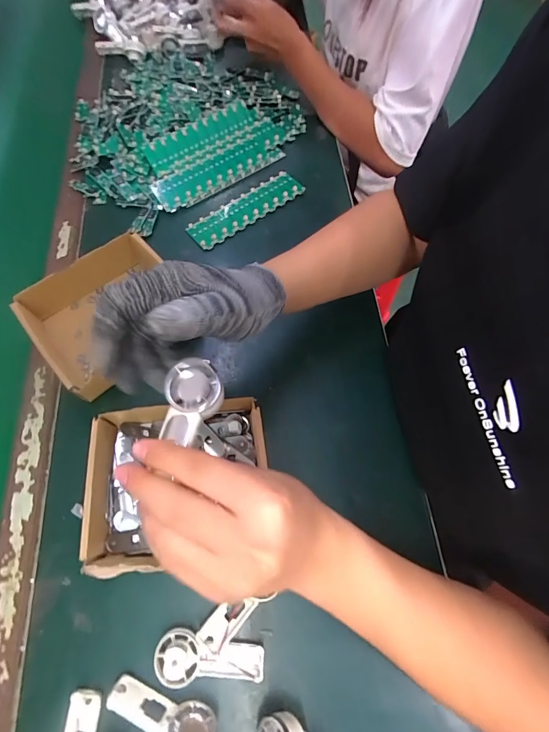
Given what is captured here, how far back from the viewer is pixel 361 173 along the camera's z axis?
722mm

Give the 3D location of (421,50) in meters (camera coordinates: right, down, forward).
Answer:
(0.189, -0.411, 0.480)

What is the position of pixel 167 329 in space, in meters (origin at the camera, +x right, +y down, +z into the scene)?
(-0.061, -0.021, 0.200)

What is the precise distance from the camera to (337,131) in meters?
0.603

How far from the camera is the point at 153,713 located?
29.8 centimetres

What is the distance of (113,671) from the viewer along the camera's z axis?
32.4cm

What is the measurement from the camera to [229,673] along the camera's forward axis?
0.323 meters

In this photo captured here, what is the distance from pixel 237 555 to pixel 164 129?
0.589 m

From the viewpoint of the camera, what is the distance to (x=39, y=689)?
311 millimetres

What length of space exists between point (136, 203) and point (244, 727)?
0.600m

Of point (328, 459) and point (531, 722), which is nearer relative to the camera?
point (531, 722)

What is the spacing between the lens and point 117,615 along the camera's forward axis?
34.0cm

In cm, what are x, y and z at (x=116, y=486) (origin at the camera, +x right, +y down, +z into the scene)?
(-16.5, 12.4, 36.9)

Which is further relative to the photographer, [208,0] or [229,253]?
[208,0]

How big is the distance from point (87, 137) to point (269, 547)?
2.055 ft

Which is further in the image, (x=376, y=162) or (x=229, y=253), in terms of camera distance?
(x=376, y=162)

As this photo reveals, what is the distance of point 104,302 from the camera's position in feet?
0.780

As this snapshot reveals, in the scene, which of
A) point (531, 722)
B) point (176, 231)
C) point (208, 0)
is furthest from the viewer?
point (208, 0)

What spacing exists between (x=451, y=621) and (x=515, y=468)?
0.114 m

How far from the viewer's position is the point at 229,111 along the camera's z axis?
0.553 metres

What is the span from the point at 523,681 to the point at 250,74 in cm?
83.6

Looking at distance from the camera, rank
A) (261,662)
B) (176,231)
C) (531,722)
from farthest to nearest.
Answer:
(176,231)
(261,662)
(531,722)

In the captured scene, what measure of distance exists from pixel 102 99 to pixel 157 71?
0.380 feet
